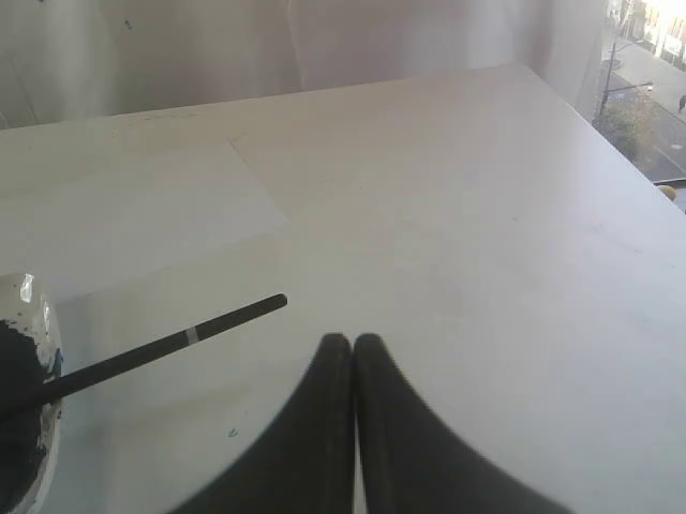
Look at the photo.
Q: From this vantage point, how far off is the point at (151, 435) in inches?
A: 11.7
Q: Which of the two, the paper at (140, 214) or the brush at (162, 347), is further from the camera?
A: paper
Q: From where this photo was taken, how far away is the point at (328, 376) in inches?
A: 3.8
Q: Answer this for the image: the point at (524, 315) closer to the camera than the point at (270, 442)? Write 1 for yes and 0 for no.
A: 0
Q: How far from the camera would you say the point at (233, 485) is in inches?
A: 2.6
